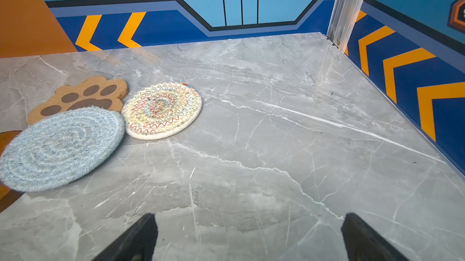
Query: Can you tell how far the grey-blue coaster at pixel column 55, row 152 is from the camera, in inches? Tell me briefly.
Result: Close to 7.7 in.
Query: Can you tell how far the brown paw-shaped coaster at pixel column 99, row 92 is from the camera, in inches? Tell me briefly.
Result: Close to 10.9 in.
Query: Is the grey-blue coaster at pixel column 55, row 152 sitting left or right of the fingertips? Tell me briefly.
Result: Should be left.
Query: Before grasping the brown paw-shaped coaster at pixel column 99, row 92, should you move the gripper right? True or false?
Result: false
